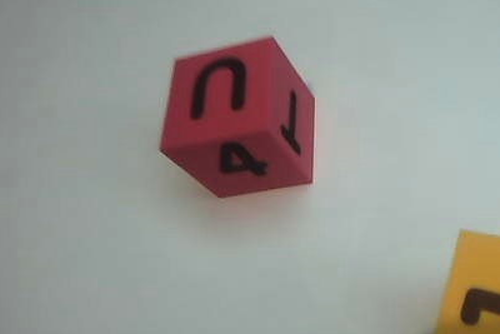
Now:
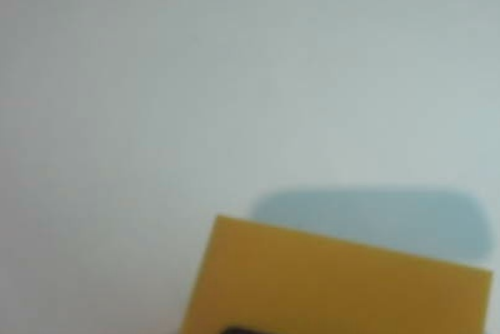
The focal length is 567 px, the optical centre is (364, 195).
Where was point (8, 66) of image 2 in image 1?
[43, 73]
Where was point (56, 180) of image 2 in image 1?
[78, 117]
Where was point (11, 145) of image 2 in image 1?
[51, 110]
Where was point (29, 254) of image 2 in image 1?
[69, 158]
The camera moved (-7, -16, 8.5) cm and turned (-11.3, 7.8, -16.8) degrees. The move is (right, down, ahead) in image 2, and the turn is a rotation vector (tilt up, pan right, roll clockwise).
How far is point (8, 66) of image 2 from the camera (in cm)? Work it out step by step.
Same point in image 1: (43, 73)
Lens distortion: small
With the camera's turn undone = (43, 73) rotated by (11.3, -7.8, 16.8) degrees = (-24, -188)
Parallax in y = -188 − 66 = -254 px
Pixels from centre = -188 − 195 = -383 px
Depth = (focal length × move down − pixels from centre × move ahead) / parallax = (567 × (-16) − (-383) × 8.5) / (-254) = (-9072 − (-3255.5)) / (-254) = -5816.5 / (-254) = 22.9 cm
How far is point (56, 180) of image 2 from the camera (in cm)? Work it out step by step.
Same point in image 1: (78, 117)
Lens distortion: small
With the camera's turn undone = (78, 117) rotated by (11.3, -7.8, 16.8) degrees = (10, -118)
Parallax in y = -118 − 180 = -298 px
Pixels from centre = -118 − 195 = -313 px
Depth = (focal length × move down − pixels from centre × move ahead) / parallax = (567 × (-16) − (-313) × 8.5) / (-298) = (-9072 − (-2660.5)) / (-298) = -6411.5 / (-298) = 21.5 cm
